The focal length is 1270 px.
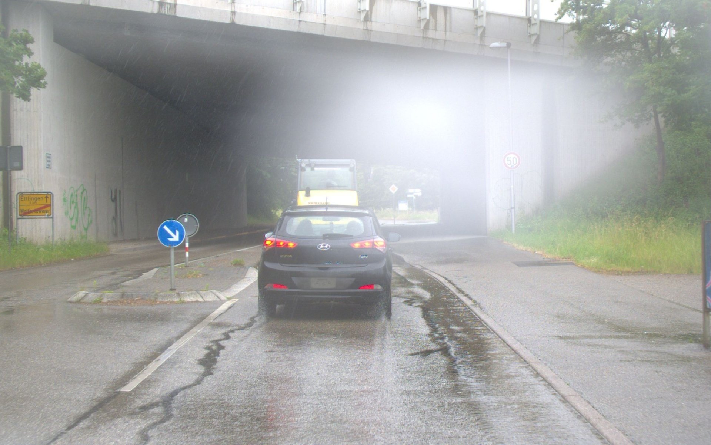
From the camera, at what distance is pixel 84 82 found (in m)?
42.1

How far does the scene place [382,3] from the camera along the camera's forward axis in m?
43.7

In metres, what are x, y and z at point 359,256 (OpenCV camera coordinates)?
(0.07, 0.47, 15.64)

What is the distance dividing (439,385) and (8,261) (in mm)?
20139

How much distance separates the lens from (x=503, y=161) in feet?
155

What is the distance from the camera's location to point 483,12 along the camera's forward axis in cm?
4595

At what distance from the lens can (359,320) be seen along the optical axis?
15982 millimetres

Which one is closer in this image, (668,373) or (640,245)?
(668,373)

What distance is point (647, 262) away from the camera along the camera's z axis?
86.6ft

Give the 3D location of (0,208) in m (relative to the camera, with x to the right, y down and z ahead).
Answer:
(-10.43, -0.28, 37.51)

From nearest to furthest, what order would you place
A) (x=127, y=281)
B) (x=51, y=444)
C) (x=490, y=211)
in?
(x=51, y=444)
(x=127, y=281)
(x=490, y=211)

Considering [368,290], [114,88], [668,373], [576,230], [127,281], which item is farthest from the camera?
[114,88]

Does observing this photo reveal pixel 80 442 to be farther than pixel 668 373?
No

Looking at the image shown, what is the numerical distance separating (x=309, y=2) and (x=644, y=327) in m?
28.9

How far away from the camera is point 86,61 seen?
4227cm

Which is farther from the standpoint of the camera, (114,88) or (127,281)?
(114,88)

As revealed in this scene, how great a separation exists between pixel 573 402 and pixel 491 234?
125 feet

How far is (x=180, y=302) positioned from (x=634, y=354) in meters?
8.45

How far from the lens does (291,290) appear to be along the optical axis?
15.6 meters

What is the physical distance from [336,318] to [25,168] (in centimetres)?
2085

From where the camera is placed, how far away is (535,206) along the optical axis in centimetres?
4819

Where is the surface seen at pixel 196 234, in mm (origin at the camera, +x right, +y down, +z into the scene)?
(-2383, 244, 19275)

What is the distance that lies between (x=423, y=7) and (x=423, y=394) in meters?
35.6
